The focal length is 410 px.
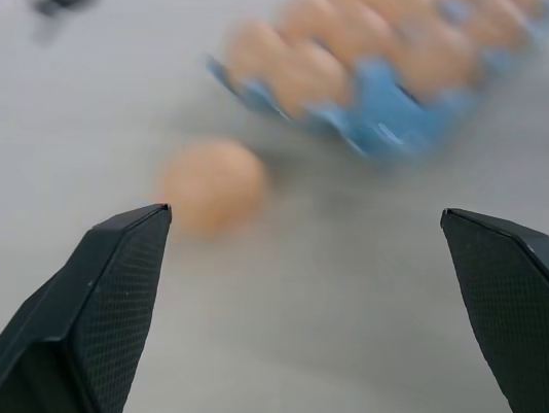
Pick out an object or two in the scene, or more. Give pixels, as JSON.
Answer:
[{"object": "carton", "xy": [391, 116]}]

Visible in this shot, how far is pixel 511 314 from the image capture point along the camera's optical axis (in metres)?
0.07

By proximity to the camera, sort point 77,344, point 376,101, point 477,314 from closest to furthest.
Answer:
point 77,344 < point 477,314 < point 376,101

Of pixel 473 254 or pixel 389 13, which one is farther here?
pixel 389 13

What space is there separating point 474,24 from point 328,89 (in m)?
0.12

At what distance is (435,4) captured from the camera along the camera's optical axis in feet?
0.83

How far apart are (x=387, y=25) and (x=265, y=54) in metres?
0.07

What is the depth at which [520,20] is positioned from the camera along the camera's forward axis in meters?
0.25

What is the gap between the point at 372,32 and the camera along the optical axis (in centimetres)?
22.8

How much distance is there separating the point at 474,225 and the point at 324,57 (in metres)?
0.15

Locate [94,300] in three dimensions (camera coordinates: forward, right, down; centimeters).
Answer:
(6.3, -2.8, 1.4)

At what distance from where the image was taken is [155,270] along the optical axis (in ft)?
0.30

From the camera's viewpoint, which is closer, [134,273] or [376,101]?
[134,273]

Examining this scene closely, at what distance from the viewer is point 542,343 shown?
0.07m

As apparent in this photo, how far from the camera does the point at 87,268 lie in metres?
0.07

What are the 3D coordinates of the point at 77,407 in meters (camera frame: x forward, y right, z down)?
(0.062, -0.030, 0.030)

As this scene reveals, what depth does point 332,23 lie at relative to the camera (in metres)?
0.23

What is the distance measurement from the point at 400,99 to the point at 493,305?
14.6 cm
